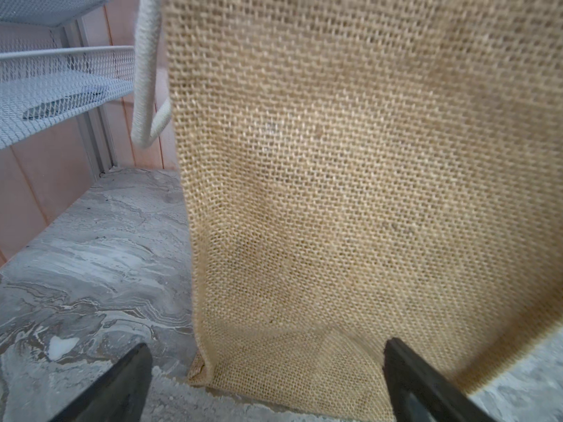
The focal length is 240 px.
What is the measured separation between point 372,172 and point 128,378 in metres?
0.108

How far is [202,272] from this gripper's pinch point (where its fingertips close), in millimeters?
44

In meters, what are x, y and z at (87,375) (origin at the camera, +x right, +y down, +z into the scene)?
(-0.144, 0.114, 0.164)

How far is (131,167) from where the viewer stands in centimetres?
41.2

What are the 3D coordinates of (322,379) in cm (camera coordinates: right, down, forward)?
(2.7, 10.5, 15.7)

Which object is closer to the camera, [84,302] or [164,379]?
[164,379]

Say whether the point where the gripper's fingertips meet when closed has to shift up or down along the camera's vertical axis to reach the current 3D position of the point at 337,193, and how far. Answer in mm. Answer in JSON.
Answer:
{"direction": "up", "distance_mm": 59}

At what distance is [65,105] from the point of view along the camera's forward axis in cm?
21.5

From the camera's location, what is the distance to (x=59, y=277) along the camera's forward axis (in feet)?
0.729

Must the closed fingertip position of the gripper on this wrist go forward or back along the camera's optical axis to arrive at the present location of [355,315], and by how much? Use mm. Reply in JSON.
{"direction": "forward", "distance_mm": 28}

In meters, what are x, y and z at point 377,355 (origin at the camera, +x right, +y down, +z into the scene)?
(0.056, 0.079, 0.140)

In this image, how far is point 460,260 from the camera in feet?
0.348

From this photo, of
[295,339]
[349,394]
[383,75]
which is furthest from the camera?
[349,394]

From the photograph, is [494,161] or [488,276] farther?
[488,276]

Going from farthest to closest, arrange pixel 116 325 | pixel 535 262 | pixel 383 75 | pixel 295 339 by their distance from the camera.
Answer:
pixel 116 325
pixel 295 339
pixel 535 262
pixel 383 75

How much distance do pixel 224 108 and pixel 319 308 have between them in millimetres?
98

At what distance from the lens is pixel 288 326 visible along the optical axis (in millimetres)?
130

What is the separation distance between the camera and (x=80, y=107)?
22.8 centimetres

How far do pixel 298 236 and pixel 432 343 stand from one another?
0.096 metres

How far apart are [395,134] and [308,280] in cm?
6.9

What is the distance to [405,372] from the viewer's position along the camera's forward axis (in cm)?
8.0

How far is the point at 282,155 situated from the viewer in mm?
87

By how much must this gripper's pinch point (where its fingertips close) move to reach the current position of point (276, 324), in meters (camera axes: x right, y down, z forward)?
(0.002, 0.007, 0.036)

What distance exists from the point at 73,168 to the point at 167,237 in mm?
214

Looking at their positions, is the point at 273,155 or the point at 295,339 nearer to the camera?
the point at 273,155

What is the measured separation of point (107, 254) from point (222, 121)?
0.255 metres

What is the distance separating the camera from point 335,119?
0.275ft
